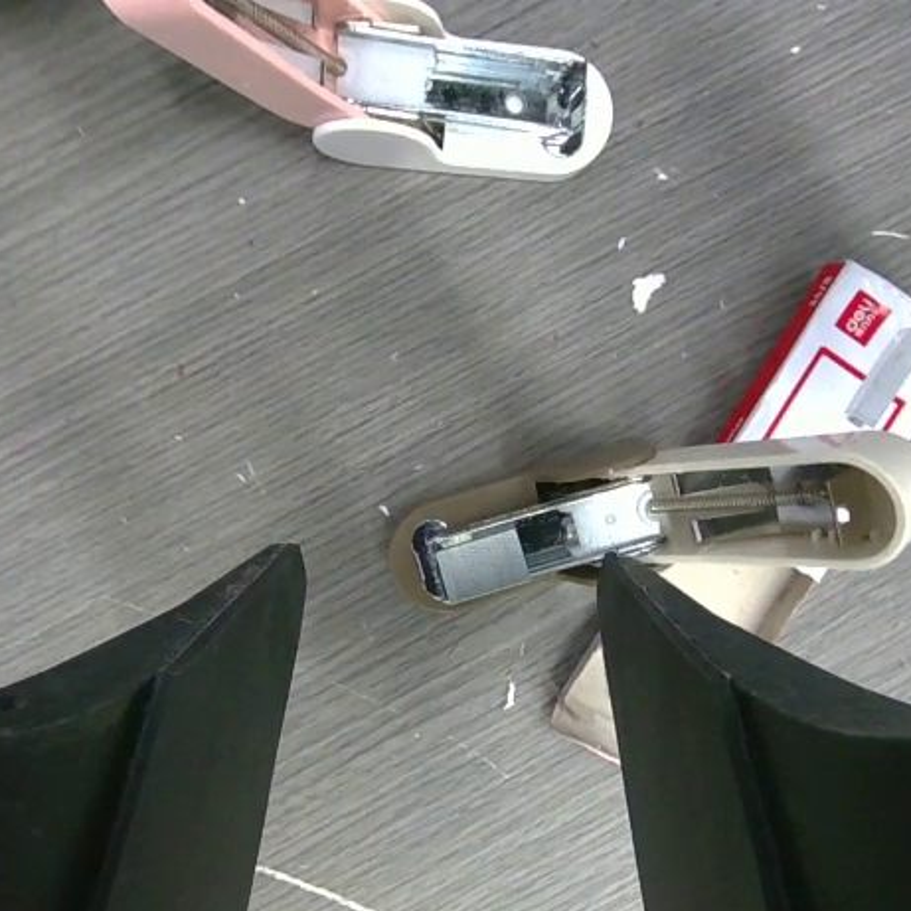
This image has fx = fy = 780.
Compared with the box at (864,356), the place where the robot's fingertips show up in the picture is lower.
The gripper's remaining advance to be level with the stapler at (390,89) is 0.08 metres.
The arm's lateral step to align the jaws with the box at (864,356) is 0.10 metres right.
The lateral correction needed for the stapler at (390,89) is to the left.
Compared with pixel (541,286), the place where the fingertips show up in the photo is lower.
